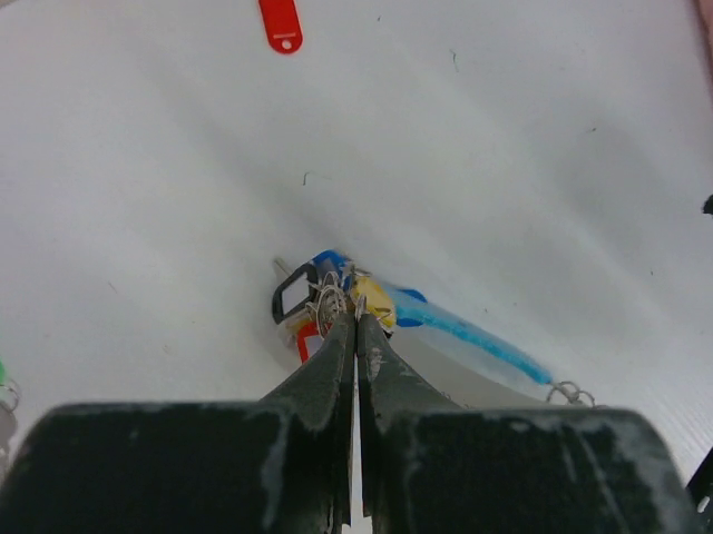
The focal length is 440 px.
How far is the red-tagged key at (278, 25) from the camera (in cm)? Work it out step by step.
Physical size ~ 2.1 cm
Edge pixels: (265, 29), (298, 21)
Size in pixels = sqrt((298 - 265)**2 + (29 - 21)**2) = 34 px
Distance from the camera = focal length * physical size / size in pixels = 440 * 2.1 / 34 = 27.2 cm
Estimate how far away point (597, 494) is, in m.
0.030
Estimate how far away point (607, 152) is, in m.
0.307
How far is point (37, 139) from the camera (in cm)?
23.4
